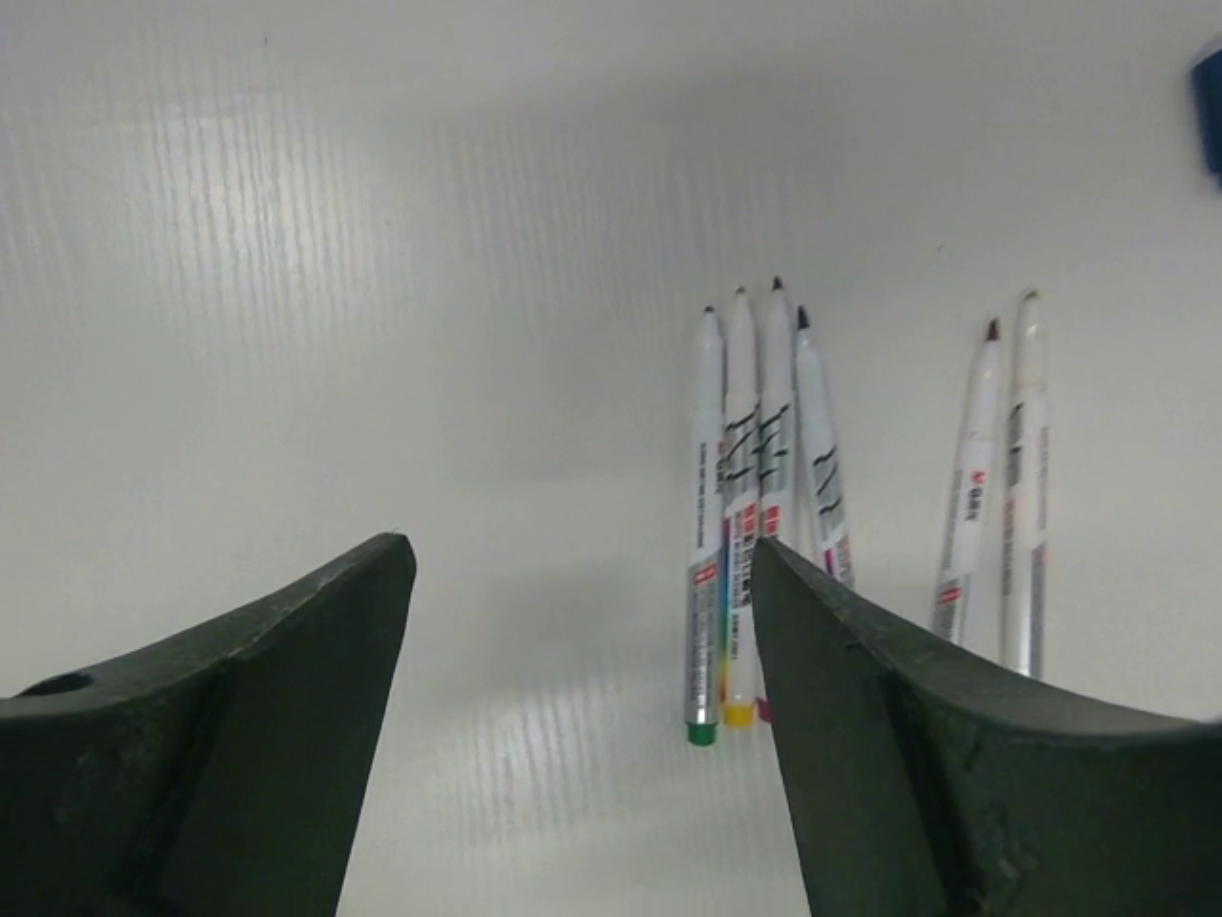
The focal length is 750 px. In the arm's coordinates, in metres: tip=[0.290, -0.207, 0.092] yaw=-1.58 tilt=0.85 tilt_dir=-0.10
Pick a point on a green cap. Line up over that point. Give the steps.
Green cap: at (701, 734)
Spot straight below the gripper: (594, 520)
Offset right in the image ≈ 0.033 m
Offset up in the image ≈ -0.065 m
Image right, in the arm's axes = (cos(yaw), sin(yaw)) = (cos(-1.58), sin(-1.58)) = (-0.009, -1.000)
Image up, in the arm's axes = (-sin(yaw), cos(yaw)) = (1.000, -0.009)
Move = offset right · image right + offset up · image up = 0.033 · (-0.009, -1.000) + (-0.065) · (1.000, -0.009) = (-0.065, -0.032) m
New position = tip + move = (0.290, -0.207) + (-0.065, -0.032) = (0.225, -0.239) m
Distance to move = √((-0.065)² + (-0.032)²) = 0.072 m
Lined up before the move (within 0.02 m)? 0.072 ≥ 0.02, so no
